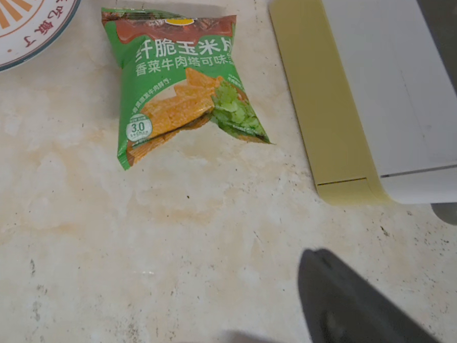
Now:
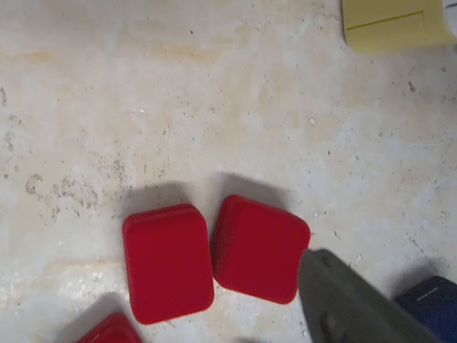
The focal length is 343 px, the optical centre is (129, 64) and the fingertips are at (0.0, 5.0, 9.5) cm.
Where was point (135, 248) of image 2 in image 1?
out of view
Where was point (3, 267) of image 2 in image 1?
out of view
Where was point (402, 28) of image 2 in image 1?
[355, 189]
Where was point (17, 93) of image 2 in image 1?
[44, 263]
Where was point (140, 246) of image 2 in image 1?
out of view
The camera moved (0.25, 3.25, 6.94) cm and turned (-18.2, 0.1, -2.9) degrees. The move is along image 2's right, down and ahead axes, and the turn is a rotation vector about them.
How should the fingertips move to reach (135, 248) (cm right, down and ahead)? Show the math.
In image 1: out of view, so can't triangulate
Depth ~ 20.7 cm
Right of the camera ~ 0.3 cm
Down from the camera ~ 10.3 cm
From the fingertips = (right, down, depth) - fingertips = (0.3, 10.3, 20.7) - (0.0, 5.0, 9.5) = (0.3, 5.3, 11.2) cm
Between the fingers? no
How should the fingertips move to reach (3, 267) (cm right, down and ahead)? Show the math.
In image 1: out of view, so can't triangulate
Depth ~ 21.5 cm
Right of the camera ~ -8.0 cm
Down from the camera ~ 11.9 cm
From the fingertips = (right, down, depth) - fingertips = (-8.0, 11.9, 21.5) - (0.0, 5.0, 9.5) = (-8.0, 6.9, 12.0) cm
Between the fingers? no
